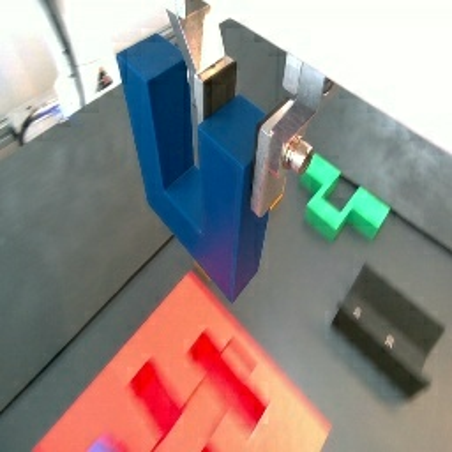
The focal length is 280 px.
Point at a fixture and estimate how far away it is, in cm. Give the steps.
Pixel: (389, 327)
Edge pixels: (369, 357), (413, 302)
Span in the image = √((413 − 369)² + (357 − 302)²) = 70 px
Actual span ≈ 9.3 cm
Distance from the camera = focal length × actual span / span in the image = 280 × 9.3 / 70 = 37.2 cm
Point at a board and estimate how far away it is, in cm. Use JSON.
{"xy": [168, 323], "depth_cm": 36.5}
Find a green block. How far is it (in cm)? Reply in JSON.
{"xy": [369, 207], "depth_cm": 49.4}
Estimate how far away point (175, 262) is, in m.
0.477
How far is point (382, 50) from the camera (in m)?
0.063
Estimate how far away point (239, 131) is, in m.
0.139
